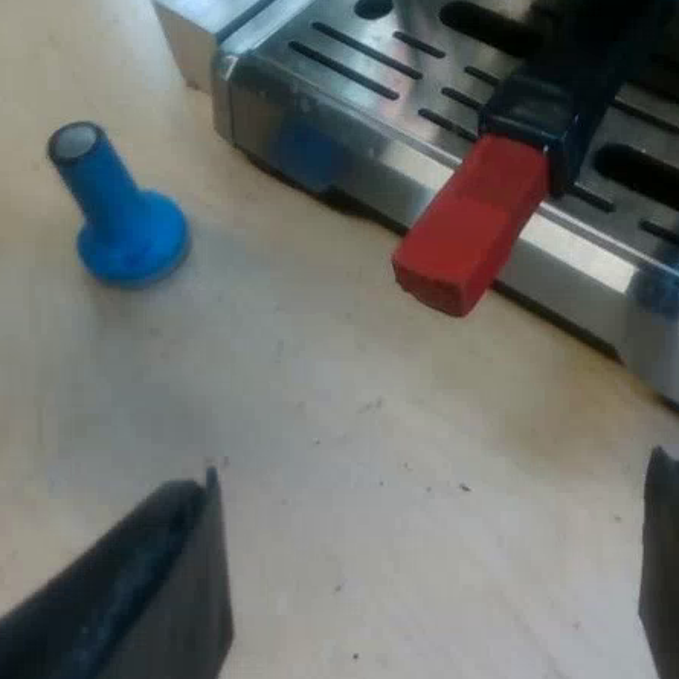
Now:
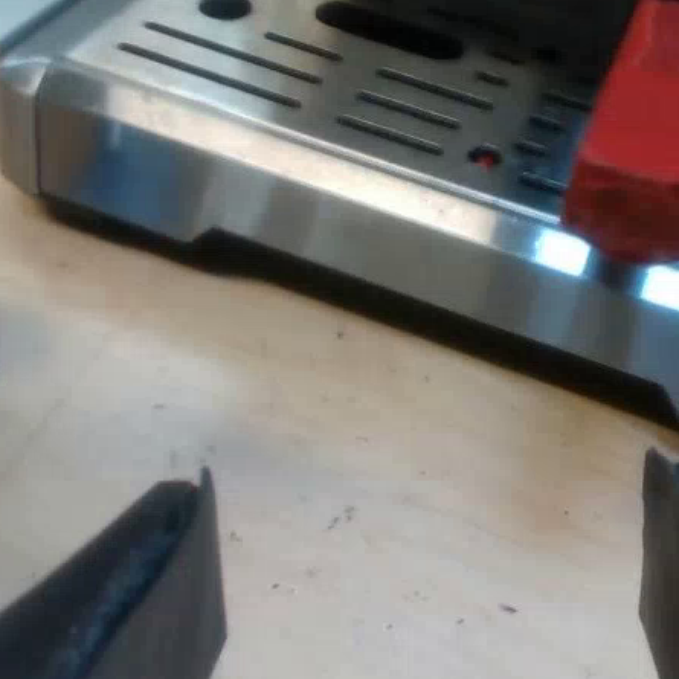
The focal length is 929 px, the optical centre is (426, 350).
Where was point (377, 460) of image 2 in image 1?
[412, 369]
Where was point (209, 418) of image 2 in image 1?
[310, 322]
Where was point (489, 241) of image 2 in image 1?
hidden
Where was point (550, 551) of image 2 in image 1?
[509, 454]
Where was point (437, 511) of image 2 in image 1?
[439, 412]
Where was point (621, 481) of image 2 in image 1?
[585, 414]
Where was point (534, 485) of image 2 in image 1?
[517, 406]
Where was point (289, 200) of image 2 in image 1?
[375, 173]
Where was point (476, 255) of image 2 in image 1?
hidden
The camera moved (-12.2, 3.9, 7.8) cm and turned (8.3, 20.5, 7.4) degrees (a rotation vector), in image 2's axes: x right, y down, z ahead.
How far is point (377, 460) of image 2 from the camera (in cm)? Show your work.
Same point in image 1: (412, 369)
Lens distortion: small
Corrected for the turn = (412, 369) rotated by (-8.3, -20.5, -7.4) degrees = (72, 537)
Shift in x = 72 - 377 = -305 px
Pixels from centre = 72 - 426 = -354 px
Depth = (focal length × move right - pixels from centre × move ahead) / shift = (929 × (-12.2) - (-354) × 7.8) / (-305) = (-11333.8 - (-2761.2)) / (-305) = -8572.6 / (-305) = 28.1 cm
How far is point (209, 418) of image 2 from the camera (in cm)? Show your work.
Same point in image 1: (310, 322)
Lens distortion: small
Corrected for the turn = (310, 322) rotated by (-8.3, -20.5, -7.4) degrees = (-56, 504)
Shift in x = -56 - 209 = -265 px
Pixels from centre = -56 - 426 = -482 px
Depth = (focal length × move right - pixels from centre × move ahead) / shift = (929 × (-12.2) - (-482) × 7.8) / (-265) = (-11333.8 - (-3759.6)) / (-265) = -7574.2 / (-265) = 28.6 cm
